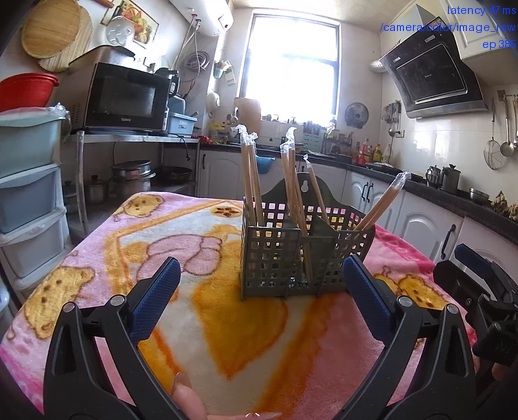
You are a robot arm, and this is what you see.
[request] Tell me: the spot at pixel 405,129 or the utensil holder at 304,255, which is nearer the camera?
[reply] That would be the utensil holder at 304,255.
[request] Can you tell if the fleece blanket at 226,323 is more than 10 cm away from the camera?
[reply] Yes.
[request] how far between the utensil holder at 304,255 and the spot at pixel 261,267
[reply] Around 5.7 cm.
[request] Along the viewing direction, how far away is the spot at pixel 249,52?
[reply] Approximately 188.9 cm.
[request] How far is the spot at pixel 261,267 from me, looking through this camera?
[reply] It's roughly 23.3 cm from the lens.
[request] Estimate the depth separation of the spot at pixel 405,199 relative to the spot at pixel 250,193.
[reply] Just about 50.5 cm.
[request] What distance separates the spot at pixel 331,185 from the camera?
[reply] The camera is 157.3 cm from the spot at pixel 331,185.
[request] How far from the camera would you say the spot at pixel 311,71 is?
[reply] Maybe 190.4 cm.
